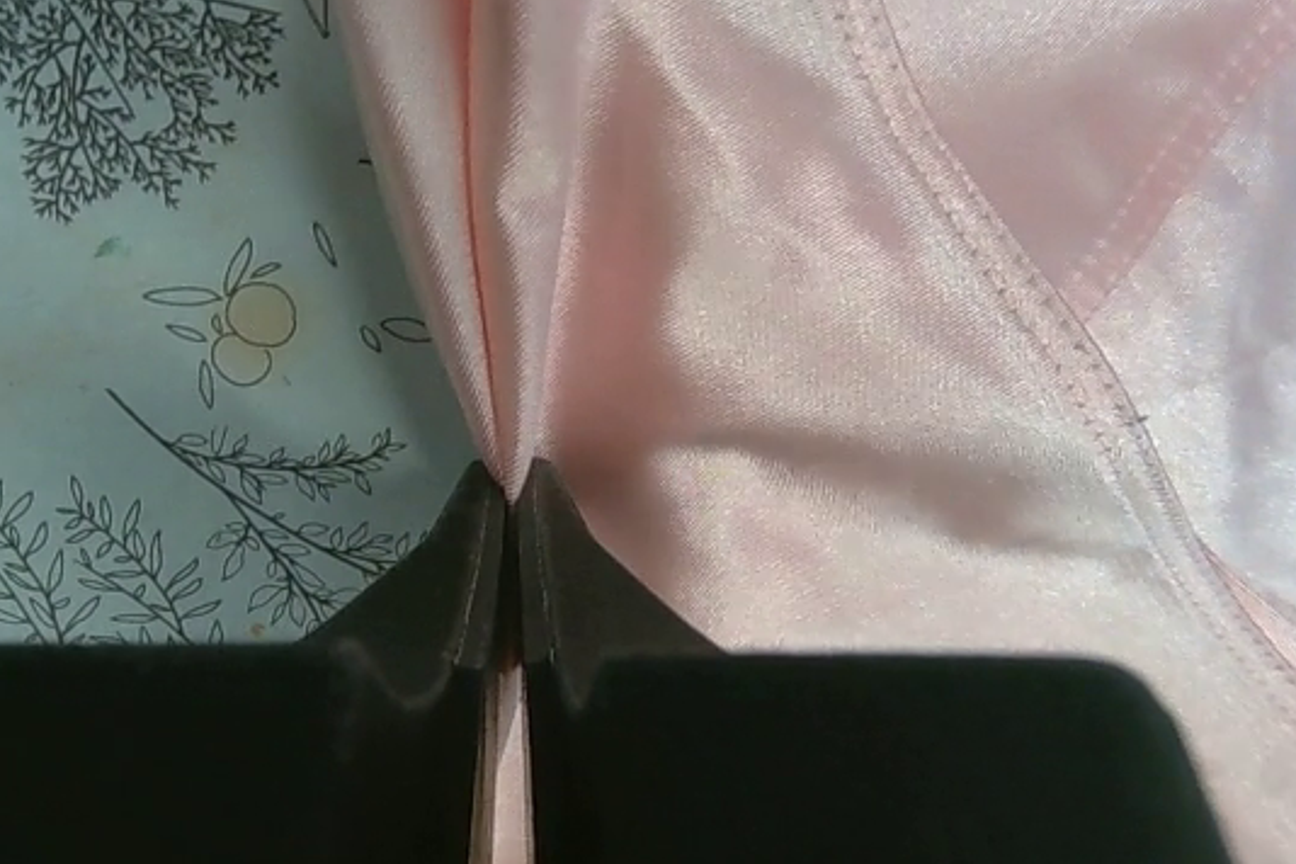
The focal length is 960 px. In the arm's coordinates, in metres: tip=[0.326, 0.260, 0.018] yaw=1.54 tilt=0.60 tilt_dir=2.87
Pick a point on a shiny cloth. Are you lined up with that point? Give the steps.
Shiny cloth: at (831, 117)
Where the gripper would land if it went straight down: (512, 480)
Error right in the image ≈ 0.044 m
Error up in the image ≈ 0.055 m
Image right, in the arm's axes = (cos(yaw), sin(yaw)) = (cos(1.54), sin(1.54)) = (0.031, 1.000)
Image up, in the arm's axes = (-sin(yaw), cos(yaw)) = (-1.000, 0.031)
Move = error right × image right + error up × image up = 0.044 × (0.031, 1.000) + 0.055 × (-1.000, 0.031) = (-0.054, 0.046) m
New position = tip + move = (0.326, 0.260) + (-0.054, 0.046) = (0.272, 0.306) m
Distance to move = √((-0.054)² + 0.046²) = 0.071 m
Lined up (within 0.02 m)? 0.071 ≥ 0.02, so no
